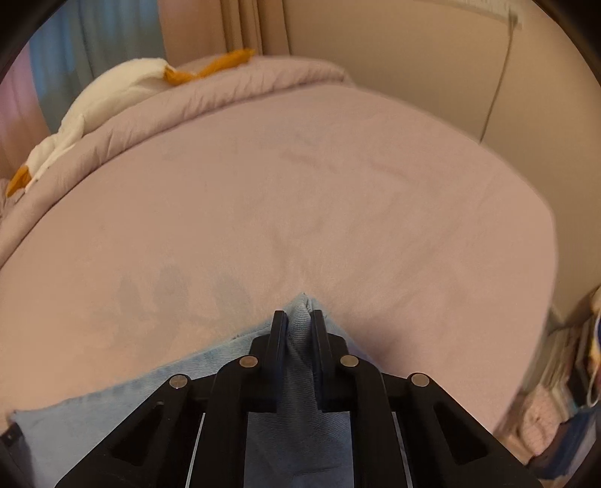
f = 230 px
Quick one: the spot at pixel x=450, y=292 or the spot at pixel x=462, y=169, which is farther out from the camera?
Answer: The spot at pixel x=462, y=169 lies farther out.
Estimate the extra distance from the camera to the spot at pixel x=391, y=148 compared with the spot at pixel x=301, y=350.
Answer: Looks like 153 mm.
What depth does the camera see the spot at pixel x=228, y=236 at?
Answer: Its depth is about 201 mm.
